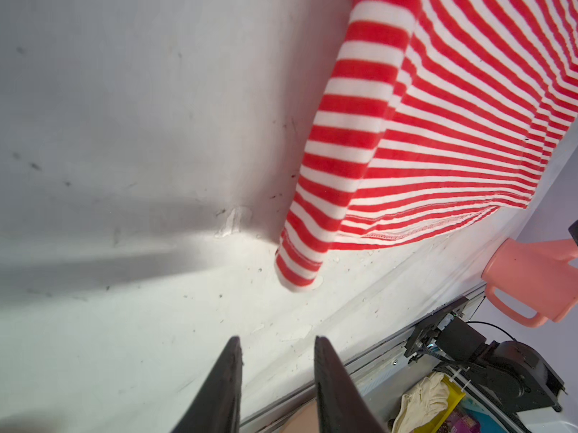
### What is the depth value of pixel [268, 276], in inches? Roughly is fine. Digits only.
6

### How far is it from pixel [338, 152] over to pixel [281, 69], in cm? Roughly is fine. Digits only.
4

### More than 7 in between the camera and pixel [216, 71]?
no

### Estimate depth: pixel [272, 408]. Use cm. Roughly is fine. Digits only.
22

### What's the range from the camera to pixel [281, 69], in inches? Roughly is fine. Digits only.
4

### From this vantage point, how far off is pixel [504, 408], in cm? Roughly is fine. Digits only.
35

